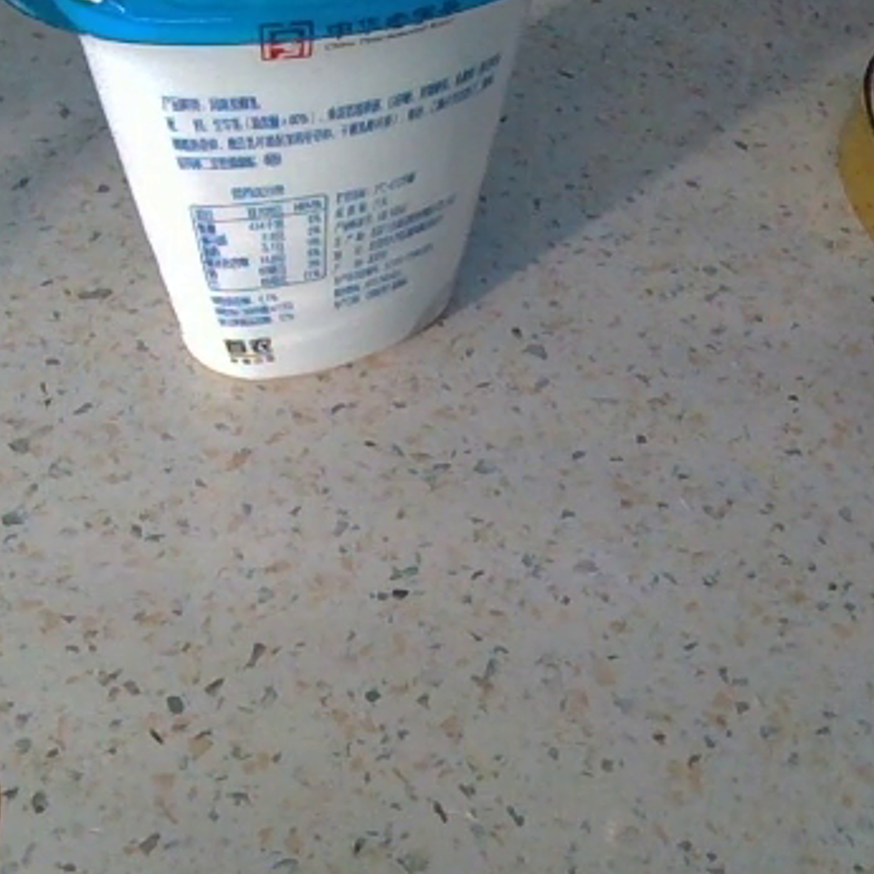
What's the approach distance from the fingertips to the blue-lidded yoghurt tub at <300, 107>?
About 8.9 cm along the axis.
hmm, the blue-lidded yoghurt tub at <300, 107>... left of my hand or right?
Left, judging by the image.
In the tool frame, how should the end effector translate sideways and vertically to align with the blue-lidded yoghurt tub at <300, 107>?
You'd move 2.8 cm left and 4.4 cm up.
